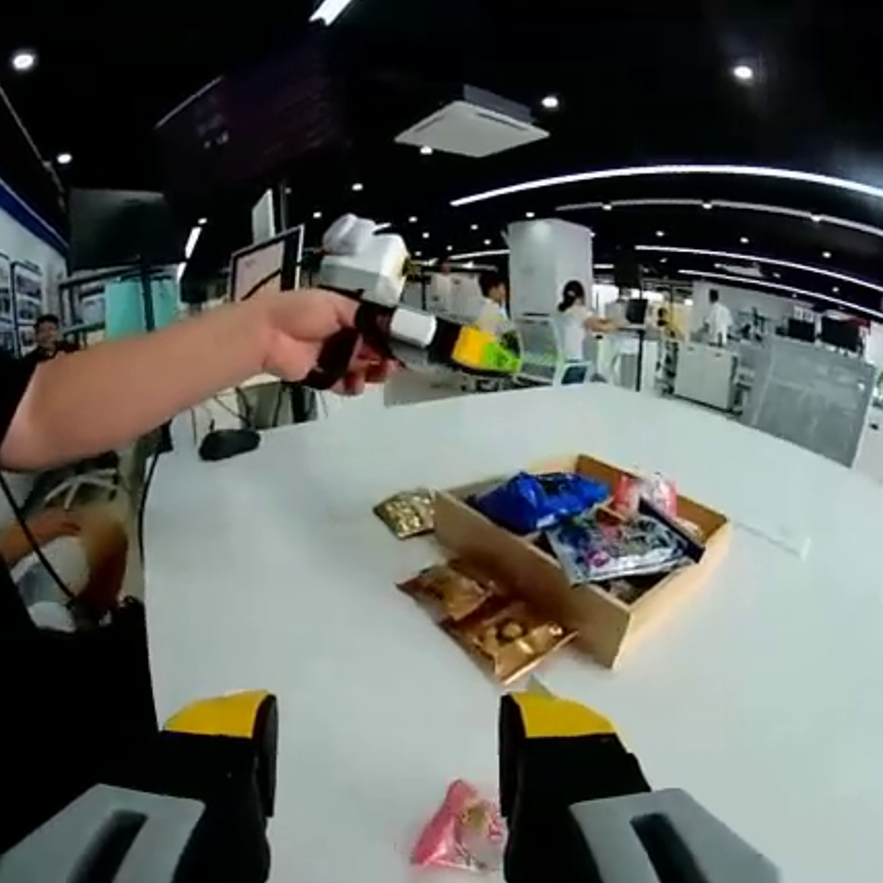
- A caption banner slides in from one edge of the photo. From which edge, bottom or top, must it come to cover the blue packet located at (531,502) before the pink candy packet located at (463,836)?
A) top
B) bottom
- A)
- If this photo were flipped top to bottom, which half would the part of the wooden box located at (605,624) appear in, left or right?
A) right
B) left
- A)
